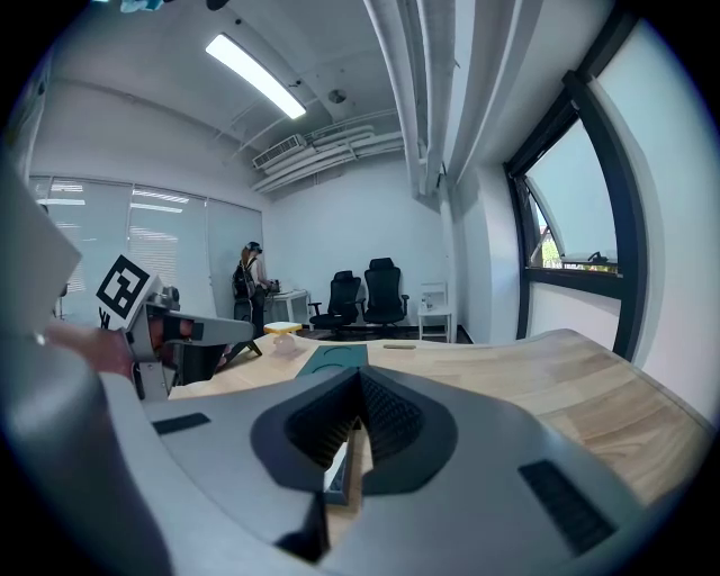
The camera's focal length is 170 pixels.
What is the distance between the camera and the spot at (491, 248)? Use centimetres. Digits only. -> 112.9
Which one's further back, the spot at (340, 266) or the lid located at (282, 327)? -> spot at (340, 266)
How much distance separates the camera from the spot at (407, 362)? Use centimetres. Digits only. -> 47.7
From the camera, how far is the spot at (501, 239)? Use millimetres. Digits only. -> 1093
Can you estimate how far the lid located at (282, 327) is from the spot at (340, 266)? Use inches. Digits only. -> 85.2
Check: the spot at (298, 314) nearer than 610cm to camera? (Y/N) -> Y
